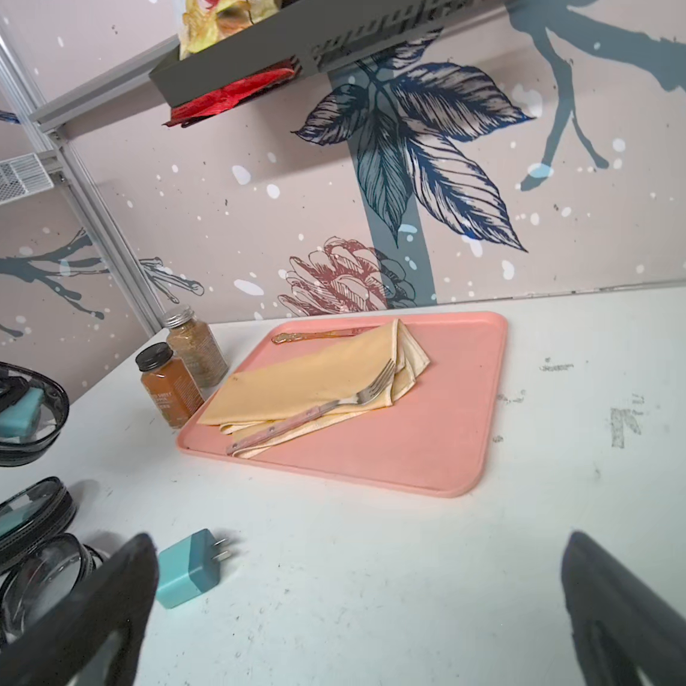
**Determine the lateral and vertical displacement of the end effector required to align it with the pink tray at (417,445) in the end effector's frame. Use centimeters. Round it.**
Right: 6 cm / down: 19 cm.

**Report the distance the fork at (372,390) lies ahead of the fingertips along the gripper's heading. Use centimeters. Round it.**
33 cm.

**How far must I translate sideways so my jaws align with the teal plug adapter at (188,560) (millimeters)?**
Left: 145 mm.

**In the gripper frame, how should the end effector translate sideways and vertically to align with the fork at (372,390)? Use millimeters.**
Right: 13 mm / down: 191 mm.

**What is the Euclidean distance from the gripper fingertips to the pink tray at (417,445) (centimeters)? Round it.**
32 cm.

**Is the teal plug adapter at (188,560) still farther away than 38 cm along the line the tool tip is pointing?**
Nope.

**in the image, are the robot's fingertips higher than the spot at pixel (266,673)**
Yep.

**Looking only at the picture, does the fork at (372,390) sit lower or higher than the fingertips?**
Higher.

